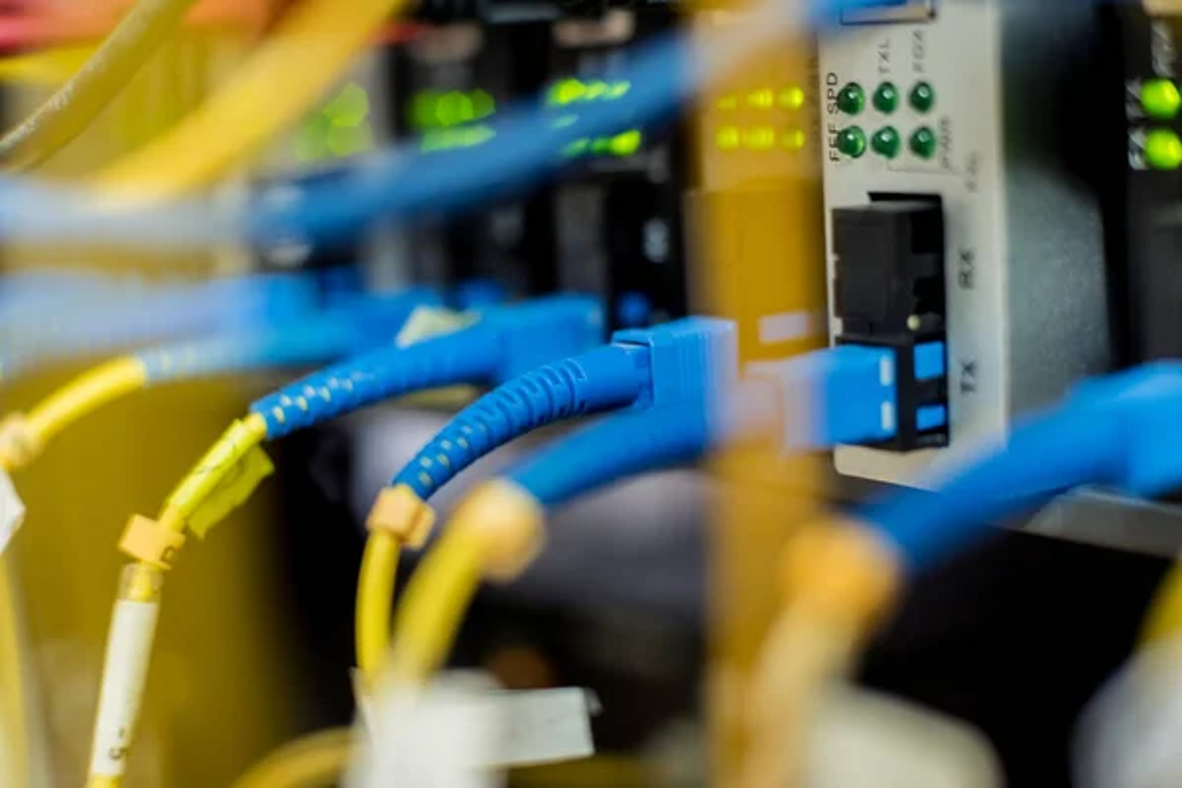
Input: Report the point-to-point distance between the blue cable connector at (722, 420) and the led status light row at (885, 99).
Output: About 4.3 cm
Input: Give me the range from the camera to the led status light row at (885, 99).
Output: About 27.7 cm
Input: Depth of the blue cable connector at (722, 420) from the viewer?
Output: About 26.7 cm
